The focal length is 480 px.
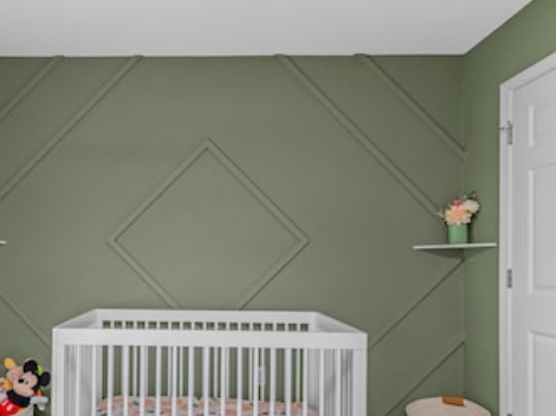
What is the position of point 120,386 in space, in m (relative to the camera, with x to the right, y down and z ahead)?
(-0.94, 1.07, 2.65)

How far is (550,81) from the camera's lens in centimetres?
251

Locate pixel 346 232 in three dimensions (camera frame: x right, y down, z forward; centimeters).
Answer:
(38, 16, 299)

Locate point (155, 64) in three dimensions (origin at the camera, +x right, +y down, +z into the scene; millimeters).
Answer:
(-754, -853, 2909)

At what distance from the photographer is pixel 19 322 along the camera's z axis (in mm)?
2590

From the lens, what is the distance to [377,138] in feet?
10.1

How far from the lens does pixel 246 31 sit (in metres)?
2.68

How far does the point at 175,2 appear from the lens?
2350 millimetres

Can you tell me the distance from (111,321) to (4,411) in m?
0.75

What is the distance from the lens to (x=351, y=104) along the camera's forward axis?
3.07m

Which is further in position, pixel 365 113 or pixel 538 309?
pixel 365 113

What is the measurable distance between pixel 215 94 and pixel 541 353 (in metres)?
2.14

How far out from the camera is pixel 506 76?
2806 mm

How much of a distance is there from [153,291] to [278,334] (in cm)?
108

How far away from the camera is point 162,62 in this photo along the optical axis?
292cm

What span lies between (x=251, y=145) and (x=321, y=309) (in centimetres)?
107

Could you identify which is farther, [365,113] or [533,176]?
[365,113]

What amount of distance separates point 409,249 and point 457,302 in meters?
0.42

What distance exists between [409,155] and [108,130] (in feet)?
5.87

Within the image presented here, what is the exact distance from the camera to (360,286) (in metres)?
2.96
